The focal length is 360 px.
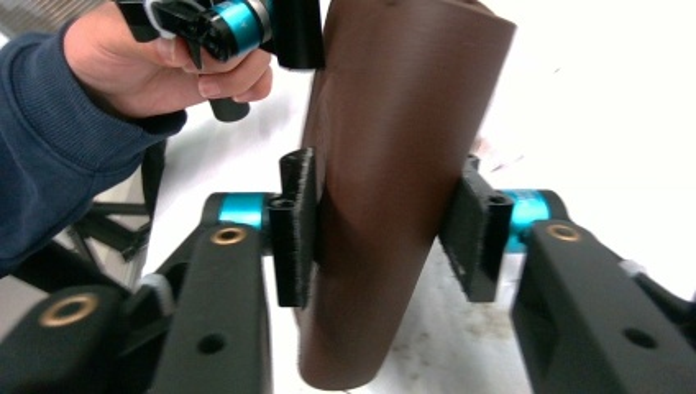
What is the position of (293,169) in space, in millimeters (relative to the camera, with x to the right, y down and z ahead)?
(-13, -7, 90)

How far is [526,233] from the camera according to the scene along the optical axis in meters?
0.081

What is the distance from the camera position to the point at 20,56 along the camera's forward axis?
0.208 meters

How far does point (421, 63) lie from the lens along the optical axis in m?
0.072

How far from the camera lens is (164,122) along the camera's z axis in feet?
0.866

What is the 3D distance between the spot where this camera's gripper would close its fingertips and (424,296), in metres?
0.034

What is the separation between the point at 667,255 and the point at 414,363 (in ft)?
0.255

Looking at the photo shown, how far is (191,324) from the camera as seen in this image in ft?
0.180

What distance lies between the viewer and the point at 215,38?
11.6 centimetres

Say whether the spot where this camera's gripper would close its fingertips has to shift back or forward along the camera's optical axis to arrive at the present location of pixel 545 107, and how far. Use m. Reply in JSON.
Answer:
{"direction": "forward", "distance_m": 0.034}

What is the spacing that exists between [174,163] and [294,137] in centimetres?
13.4

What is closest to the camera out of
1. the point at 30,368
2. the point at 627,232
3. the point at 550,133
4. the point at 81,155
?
the point at 30,368

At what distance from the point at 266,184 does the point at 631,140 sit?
174mm

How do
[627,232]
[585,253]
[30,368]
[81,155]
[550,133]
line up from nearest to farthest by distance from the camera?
[30,368]
[585,253]
[627,232]
[550,133]
[81,155]

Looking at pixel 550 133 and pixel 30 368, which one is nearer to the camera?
pixel 30 368

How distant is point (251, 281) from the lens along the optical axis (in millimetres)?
63

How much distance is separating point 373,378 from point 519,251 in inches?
2.38

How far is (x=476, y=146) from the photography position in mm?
152

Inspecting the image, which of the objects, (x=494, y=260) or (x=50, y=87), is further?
(x=50, y=87)

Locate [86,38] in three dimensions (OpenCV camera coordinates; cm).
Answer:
(-13.8, -8.5, 18.8)

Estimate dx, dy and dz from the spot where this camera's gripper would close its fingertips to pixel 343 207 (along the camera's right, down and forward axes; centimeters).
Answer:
(-1.0, -0.6, -2.5)

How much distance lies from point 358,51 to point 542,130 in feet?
0.305

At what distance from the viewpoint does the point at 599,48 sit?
15.0 cm

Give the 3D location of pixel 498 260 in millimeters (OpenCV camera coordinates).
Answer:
(34, 14, 80)

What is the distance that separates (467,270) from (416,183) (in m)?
0.024

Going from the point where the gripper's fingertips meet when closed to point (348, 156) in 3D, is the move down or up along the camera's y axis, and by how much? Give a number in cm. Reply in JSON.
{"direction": "up", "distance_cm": 1.8}

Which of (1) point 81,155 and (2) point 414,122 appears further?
(1) point 81,155
